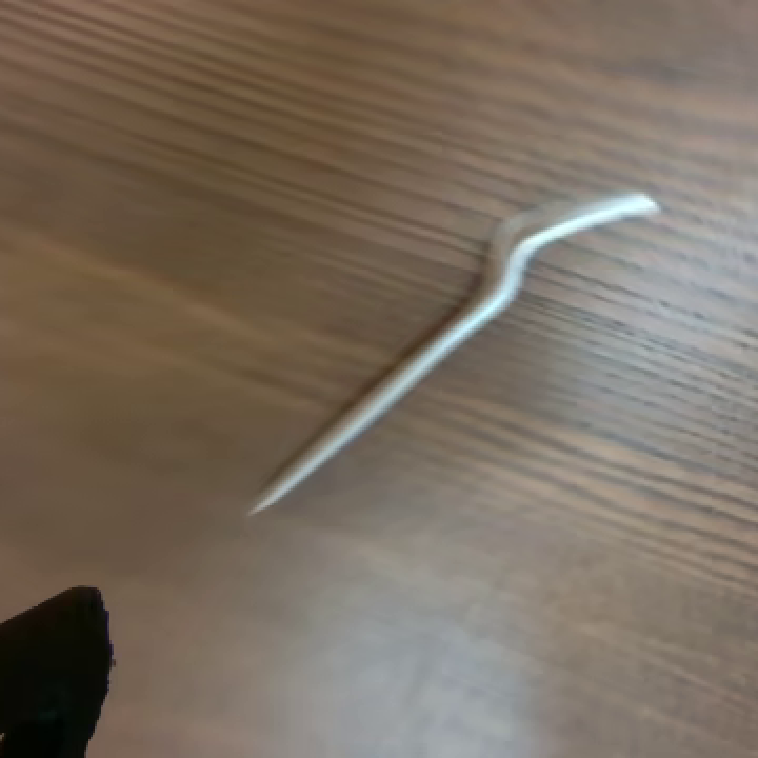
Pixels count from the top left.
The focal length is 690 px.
Question: Would the gripper still be short of the thin pale plastic fork at pixel (552, 222) after advancing 0.35 m in the direction it points? (yes/no)
Answer: No

Question: I'm trying to aim at the thin pale plastic fork at pixel (552, 222) — tell me the sideways and up/down shift. (in m) No need to be exact.
Answer: Right 0.04 m; up 0.02 m

